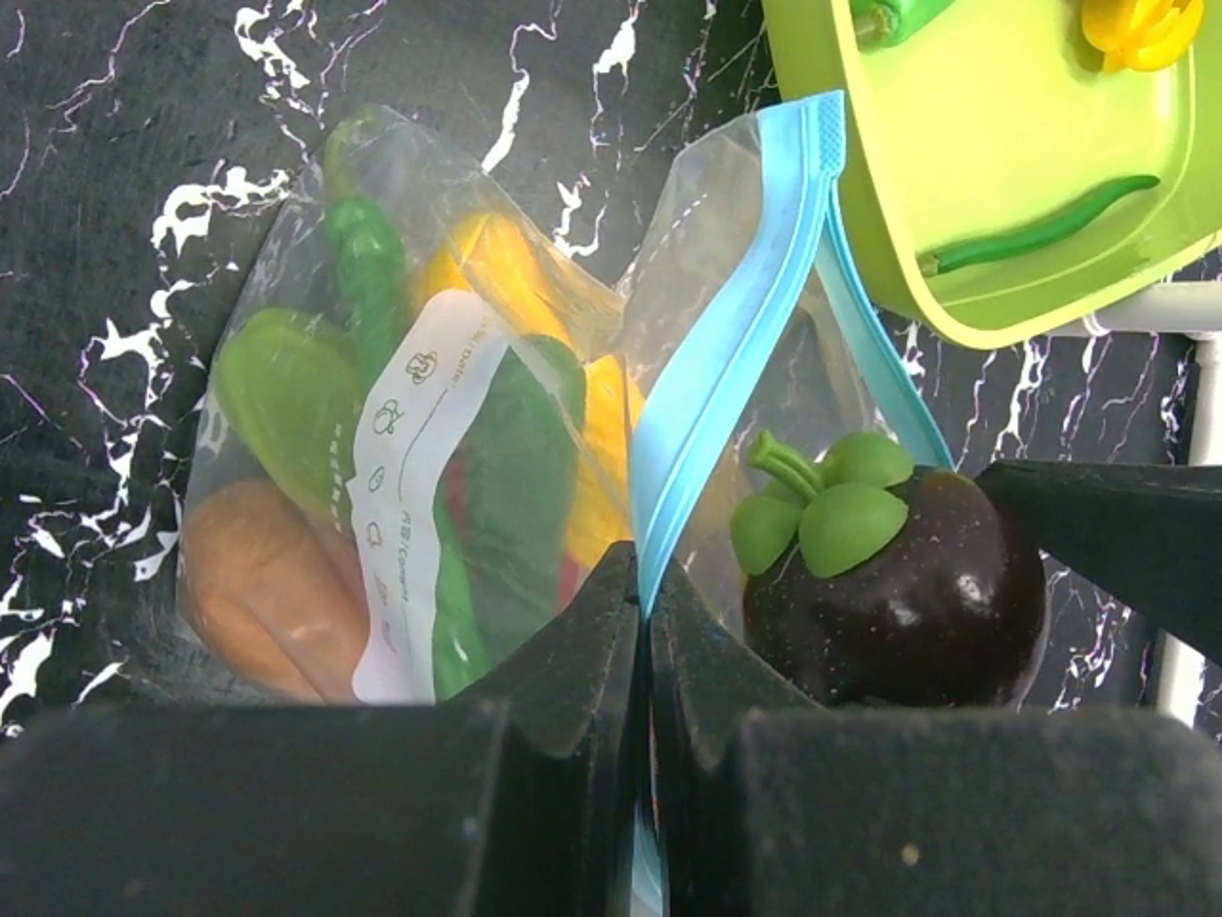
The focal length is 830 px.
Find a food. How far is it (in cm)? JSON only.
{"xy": [898, 577], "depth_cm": 15.3}
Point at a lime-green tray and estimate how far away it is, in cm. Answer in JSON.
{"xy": [993, 125], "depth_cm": 47.2}
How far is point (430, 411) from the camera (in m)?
0.207
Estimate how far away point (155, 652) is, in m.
0.315
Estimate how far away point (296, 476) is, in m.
0.272
